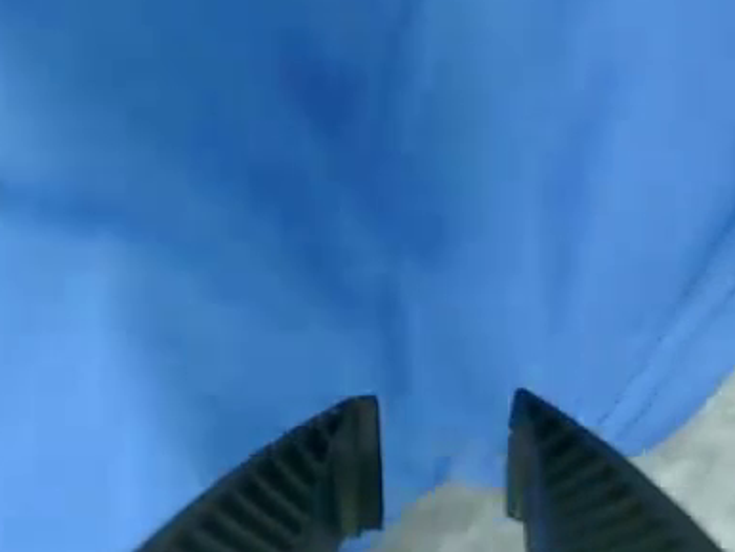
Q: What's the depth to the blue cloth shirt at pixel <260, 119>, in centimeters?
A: 17.0 centimeters.
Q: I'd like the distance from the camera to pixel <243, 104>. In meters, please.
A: 0.169 meters.
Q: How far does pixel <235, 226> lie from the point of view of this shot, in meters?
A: 0.175 meters.
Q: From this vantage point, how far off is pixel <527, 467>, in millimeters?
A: 115 millimeters.
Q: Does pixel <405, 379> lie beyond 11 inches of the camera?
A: Nope.
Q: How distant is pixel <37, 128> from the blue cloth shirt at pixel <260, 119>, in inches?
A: 1.7 inches.
